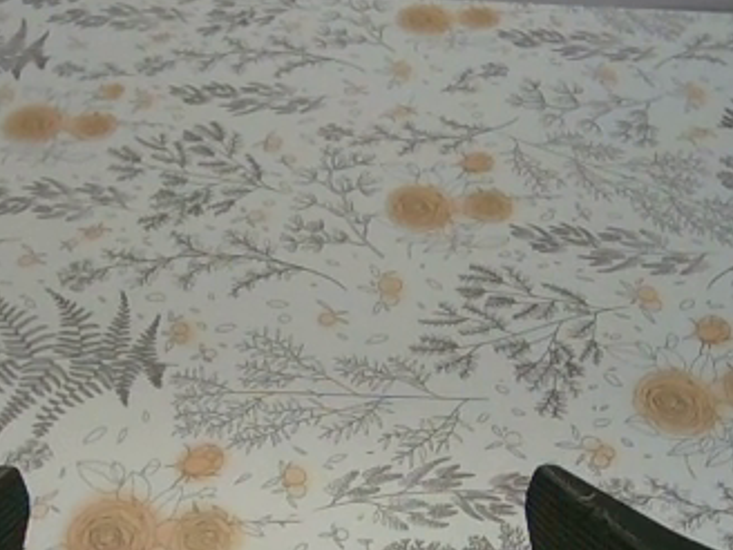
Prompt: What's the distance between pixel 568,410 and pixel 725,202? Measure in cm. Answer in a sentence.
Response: distance from pixel 568,410 to pixel 725,202 is roughly 19.0 centimeters

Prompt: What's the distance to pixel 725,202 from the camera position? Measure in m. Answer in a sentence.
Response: Pixel 725,202 appears at a camera distance of 0.545 meters.

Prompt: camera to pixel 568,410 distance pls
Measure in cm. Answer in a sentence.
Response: The distance from the camera to pixel 568,410 is 43.6 centimeters.

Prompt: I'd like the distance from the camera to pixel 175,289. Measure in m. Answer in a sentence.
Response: Pixel 175,289 is at a depth of 0.479 meters.

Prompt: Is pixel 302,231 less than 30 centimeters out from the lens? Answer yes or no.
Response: No

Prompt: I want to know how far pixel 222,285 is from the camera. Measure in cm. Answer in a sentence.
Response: Pixel 222,285 sits 48.3 centimeters from the camera.

